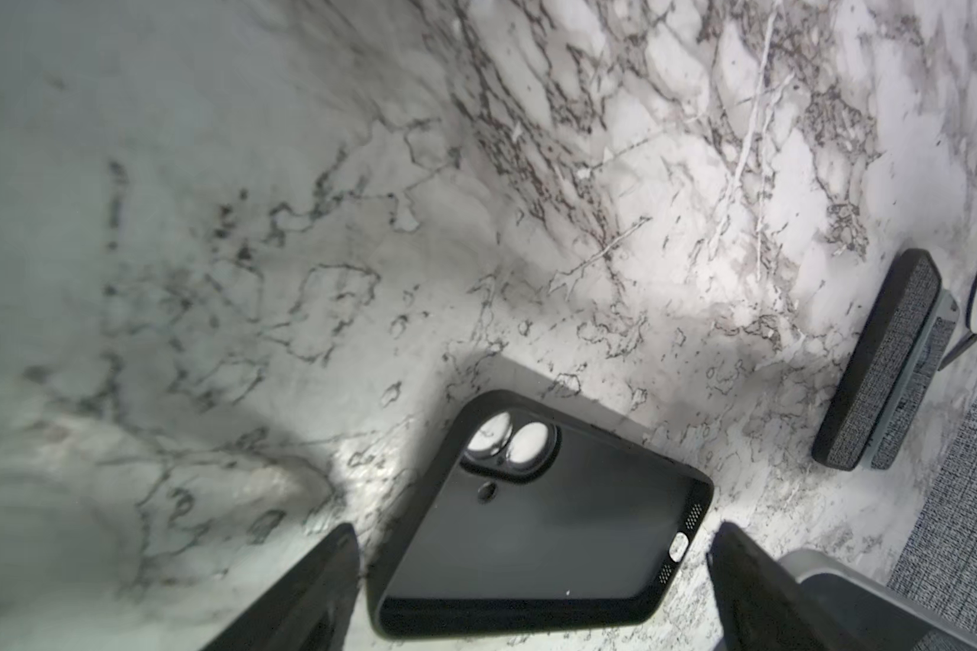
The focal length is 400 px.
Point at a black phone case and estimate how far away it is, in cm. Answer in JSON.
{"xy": [600, 512], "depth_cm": 16.3}
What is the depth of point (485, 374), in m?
0.12
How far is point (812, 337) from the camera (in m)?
0.23
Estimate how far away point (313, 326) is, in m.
0.09
